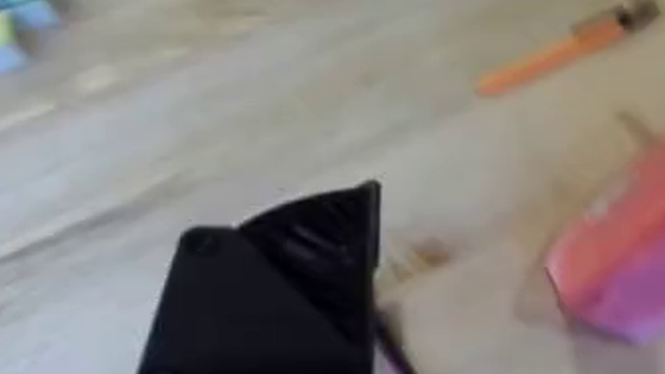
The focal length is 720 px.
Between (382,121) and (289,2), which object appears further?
(289,2)

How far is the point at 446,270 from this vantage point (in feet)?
1.474

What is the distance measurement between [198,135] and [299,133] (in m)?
0.069

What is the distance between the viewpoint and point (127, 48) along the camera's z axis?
1.726 ft

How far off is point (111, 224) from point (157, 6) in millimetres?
166

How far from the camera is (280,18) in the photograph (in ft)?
1.707

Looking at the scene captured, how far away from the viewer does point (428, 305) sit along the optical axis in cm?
44.4

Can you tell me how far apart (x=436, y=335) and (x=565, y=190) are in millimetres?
124

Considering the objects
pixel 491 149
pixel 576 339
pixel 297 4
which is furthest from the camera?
pixel 297 4

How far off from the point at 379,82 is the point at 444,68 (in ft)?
0.153

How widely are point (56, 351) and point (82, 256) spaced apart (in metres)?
0.059

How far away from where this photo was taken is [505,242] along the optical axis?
451 mm

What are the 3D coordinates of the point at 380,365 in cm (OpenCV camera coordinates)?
(3.0, 10.6, 43.7)

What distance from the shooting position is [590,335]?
42.8cm

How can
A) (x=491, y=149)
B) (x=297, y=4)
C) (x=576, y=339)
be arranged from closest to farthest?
(x=576, y=339) → (x=491, y=149) → (x=297, y=4)

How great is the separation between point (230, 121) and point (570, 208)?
234 millimetres

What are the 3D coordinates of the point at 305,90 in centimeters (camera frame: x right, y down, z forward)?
(-1.8, -6.8, 49.9)

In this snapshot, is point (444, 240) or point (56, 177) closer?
point (444, 240)

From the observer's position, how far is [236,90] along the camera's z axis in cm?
50.5

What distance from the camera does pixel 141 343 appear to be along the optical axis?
1.500 feet

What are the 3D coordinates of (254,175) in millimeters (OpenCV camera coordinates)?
(-51, -8, 484)

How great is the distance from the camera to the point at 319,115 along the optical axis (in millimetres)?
492

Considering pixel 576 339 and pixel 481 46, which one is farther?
pixel 481 46
